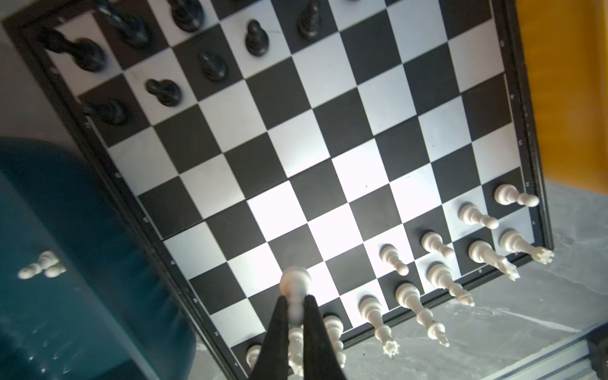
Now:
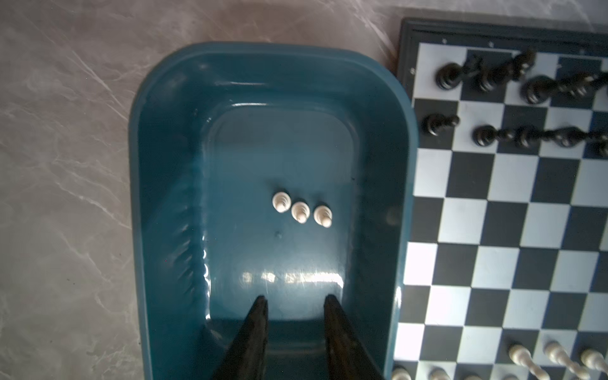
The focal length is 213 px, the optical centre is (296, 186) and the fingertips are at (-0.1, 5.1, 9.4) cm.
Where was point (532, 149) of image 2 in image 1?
[232, 76]
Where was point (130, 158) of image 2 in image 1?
out of view
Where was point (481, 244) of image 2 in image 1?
[247, 198]
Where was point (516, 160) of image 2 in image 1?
[223, 96]
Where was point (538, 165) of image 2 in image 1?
[250, 88]
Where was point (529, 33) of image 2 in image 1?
out of view
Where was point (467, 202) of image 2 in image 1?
[205, 166]
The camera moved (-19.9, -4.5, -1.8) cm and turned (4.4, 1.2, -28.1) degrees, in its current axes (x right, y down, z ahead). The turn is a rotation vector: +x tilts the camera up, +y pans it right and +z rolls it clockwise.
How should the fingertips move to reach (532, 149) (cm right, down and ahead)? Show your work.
Match in image 1: (232, 76)
Lens distortion: small
With the camera's turn undone = (232, 76) rotated by (-4.4, -1.2, 28.1) degrees = (283, 78)
Shift in x = 283 - 532 = -249 px
Pixels from centre = 283 - 296 = -13 px
Depth = (focal length * move right - pixels from centre * move ahead) / shift = (213 * (-19.9) - (-13) * (-1.8)) / (-249) = (-4238.7 - 23.4) / (-249) = -4262.1 / (-249) = 17.1 cm
Right of the camera ≈ 19.0 cm
Down from the camera ≈ -2.8 cm
Offset = (right, down, depth) - fingertips = (19.0, -2.8, 17.1) - (-0.1, 5.1, 9.4) = (19.1, -7.9, 7.7) cm
Between the fingers? no
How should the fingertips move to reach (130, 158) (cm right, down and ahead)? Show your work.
Match in image 1: out of view, so can't triangulate
Estimated depth ≈ 12.1 cm
Right of the camera = (x - centre x) * depth / focal length = (130 - 296) * 12.1 / 213 = -9.4 cm
Down from the camera = (y - centre y) * depth / focal length = (158 - 186) * 12.1 / 213 = -1.6 cm
Offset = (right, down, depth) - fingertips = (-9.4, -1.6, 12.1) - (-0.1, 5.1, 9.4) = (-9.3, -6.7, 2.7) cm
Between the fingers? no
